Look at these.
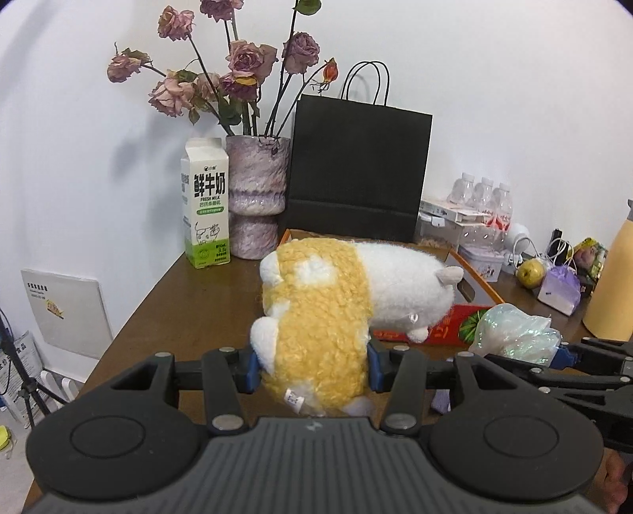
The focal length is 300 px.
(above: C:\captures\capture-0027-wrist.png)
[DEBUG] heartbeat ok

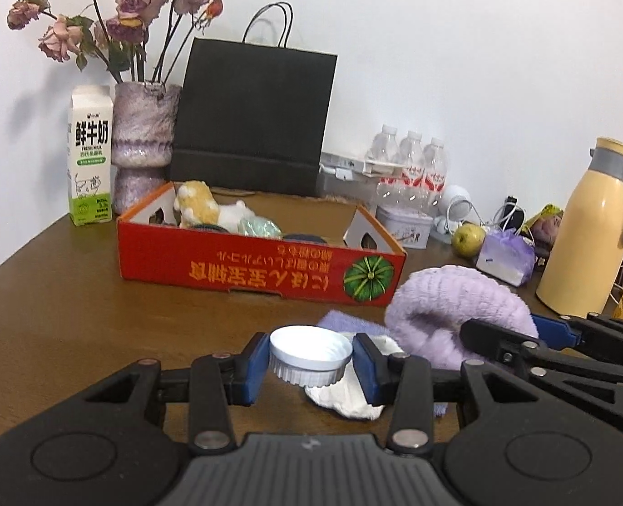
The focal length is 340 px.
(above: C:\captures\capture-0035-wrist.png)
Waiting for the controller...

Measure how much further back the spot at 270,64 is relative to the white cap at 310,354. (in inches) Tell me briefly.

Approximately 14.1in.

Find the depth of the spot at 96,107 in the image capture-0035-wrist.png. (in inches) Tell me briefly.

Looks like 16.5in.

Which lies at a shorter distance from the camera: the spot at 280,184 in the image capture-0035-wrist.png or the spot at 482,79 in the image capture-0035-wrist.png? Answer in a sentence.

That's the spot at 280,184 in the image capture-0035-wrist.png.

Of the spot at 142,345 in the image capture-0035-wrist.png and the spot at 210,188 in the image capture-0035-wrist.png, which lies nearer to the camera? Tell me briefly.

Going with the spot at 142,345 in the image capture-0035-wrist.png.

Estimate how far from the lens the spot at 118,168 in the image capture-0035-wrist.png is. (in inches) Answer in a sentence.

The camera is 20.5in from the spot at 118,168 in the image capture-0035-wrist.png.

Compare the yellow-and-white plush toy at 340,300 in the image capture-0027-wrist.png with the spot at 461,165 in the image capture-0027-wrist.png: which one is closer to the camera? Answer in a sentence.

The yellow-and-white plush toy at 340,300 in the image capture-0027-wrist.png is closest.

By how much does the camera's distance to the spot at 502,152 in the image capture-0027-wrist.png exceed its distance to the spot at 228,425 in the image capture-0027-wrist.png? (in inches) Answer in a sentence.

The gap is 21.5in.

